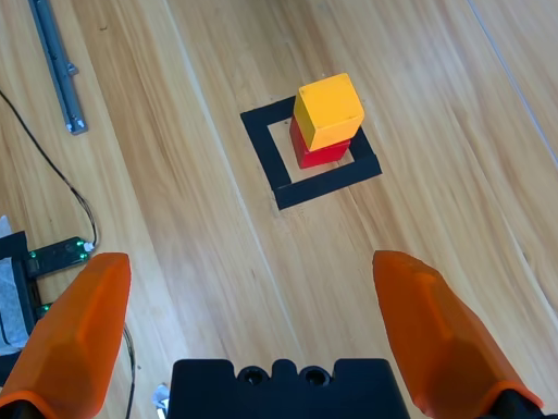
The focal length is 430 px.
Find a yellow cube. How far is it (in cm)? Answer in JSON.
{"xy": [329, 113], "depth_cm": 32.3}
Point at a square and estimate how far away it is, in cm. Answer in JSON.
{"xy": [364, 168], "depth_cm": 39.6}
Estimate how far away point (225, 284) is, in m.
0.38
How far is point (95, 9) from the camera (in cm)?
43.2
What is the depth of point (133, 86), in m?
0.42
